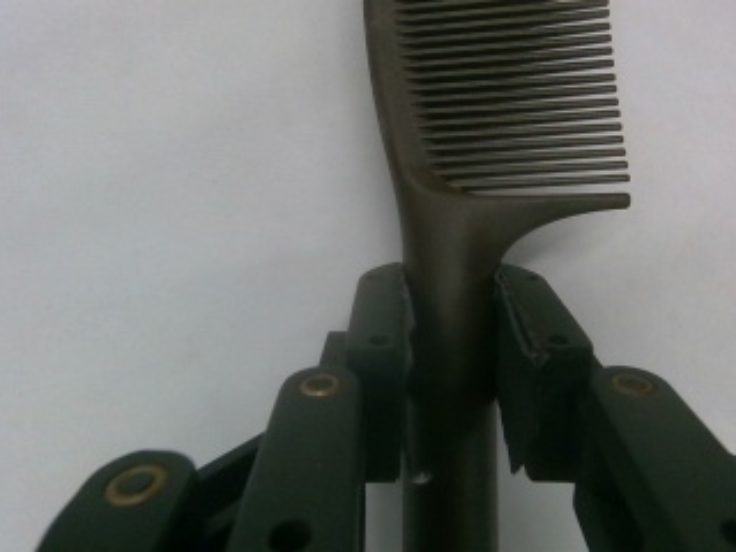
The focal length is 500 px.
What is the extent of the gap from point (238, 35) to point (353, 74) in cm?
3.2

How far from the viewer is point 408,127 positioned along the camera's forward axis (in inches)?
3.57

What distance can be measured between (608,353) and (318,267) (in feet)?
0.25

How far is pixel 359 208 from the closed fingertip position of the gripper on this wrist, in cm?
3.4

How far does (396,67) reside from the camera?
0.305 ft

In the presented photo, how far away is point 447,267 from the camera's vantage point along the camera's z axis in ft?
0.29

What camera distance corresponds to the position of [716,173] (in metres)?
0.13

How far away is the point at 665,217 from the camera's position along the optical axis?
0.412 feet

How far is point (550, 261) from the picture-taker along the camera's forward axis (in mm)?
124

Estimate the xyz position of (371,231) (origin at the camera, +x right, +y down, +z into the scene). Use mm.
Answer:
(1, -11, 125)

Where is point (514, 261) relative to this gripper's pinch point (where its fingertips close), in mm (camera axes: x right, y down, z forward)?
(19, -11, 8)

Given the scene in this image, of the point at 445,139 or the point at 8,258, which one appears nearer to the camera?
the point at 445,139

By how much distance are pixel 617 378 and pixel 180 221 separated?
103 mm

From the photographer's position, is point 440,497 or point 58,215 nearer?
point 440,497

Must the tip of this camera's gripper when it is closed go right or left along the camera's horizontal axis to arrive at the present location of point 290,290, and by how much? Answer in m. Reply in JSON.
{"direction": "left", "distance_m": 0.036}

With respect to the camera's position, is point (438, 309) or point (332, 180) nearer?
point (438, 309)

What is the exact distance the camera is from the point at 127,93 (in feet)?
0.43

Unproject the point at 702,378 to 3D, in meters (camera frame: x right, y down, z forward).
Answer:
(0.085, 0.026, 0.120)

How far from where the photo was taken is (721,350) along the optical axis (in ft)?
0.40

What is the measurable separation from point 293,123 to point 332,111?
1.0 centimetres

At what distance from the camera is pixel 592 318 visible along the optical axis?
0.12 meters

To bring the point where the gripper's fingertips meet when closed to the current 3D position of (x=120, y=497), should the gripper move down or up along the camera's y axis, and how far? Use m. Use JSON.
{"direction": "down", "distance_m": 0.017}

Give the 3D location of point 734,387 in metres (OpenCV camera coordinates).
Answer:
(0.093, 0.028, 0.120)

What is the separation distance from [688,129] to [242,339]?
12.9cm
